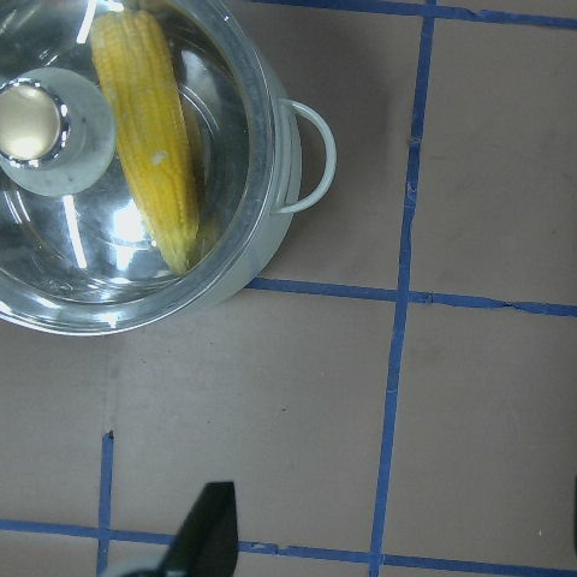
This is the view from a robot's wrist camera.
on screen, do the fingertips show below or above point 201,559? Above
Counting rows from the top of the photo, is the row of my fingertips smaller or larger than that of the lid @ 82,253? Larger
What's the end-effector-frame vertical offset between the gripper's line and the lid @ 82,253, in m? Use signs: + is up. 0.061
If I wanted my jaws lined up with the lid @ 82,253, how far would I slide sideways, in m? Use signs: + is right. -0.213
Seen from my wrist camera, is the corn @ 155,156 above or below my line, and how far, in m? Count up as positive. 0.128
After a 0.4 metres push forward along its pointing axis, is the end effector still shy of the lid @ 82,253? Nope
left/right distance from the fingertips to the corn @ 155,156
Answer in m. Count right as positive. -0.153
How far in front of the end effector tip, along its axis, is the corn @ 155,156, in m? 0.234
